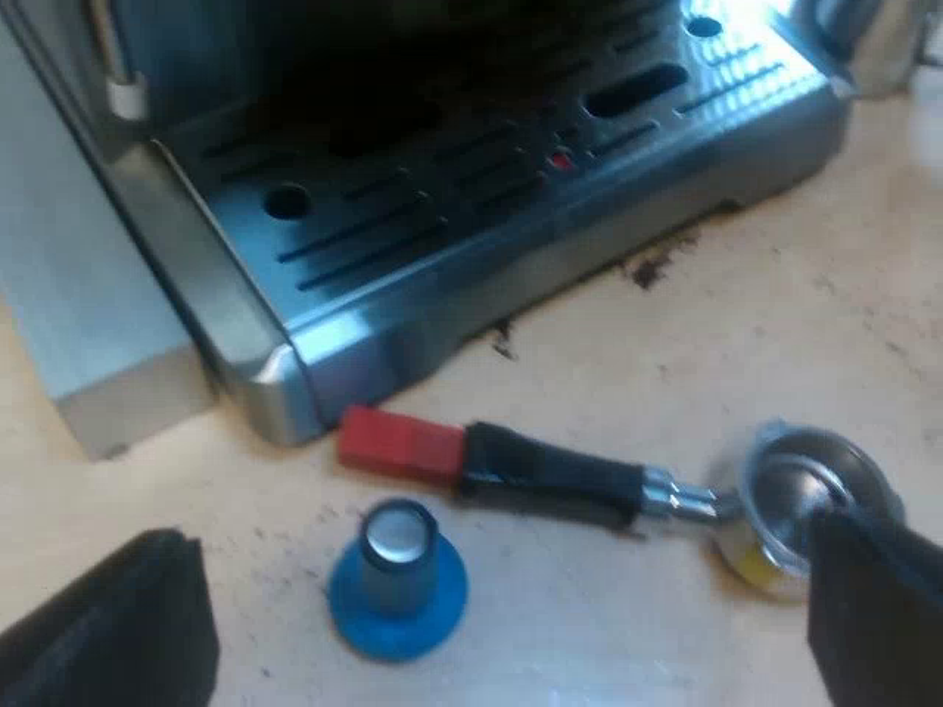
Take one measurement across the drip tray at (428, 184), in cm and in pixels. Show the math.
Real span ≈ 12.8 cm
Edges: (457, 34), (583, 274)
Span in pixels = √((583 − 457)² + (274 − 34)²) = 271 px
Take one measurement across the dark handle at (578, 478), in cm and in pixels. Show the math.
Real span ≈ 6.9 cm
Edges: (464, 455), (641, 492)
Span in pixels = √((641 − 464)² + (492 − 455)²) = 181 px
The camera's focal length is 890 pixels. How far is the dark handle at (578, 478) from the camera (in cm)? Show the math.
Depth = focal length × real span ÷ span in pixels = 890 × 6.9 ÷ 181 = 33.9 cm
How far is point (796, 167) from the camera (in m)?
0.442
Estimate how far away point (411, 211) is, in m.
0.359
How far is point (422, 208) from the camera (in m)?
0.360
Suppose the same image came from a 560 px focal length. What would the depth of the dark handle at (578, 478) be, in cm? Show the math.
Depth = focal length × real span ÷ span in pixels = 560 × 6.9 ÷ 181 = 21.3 cm
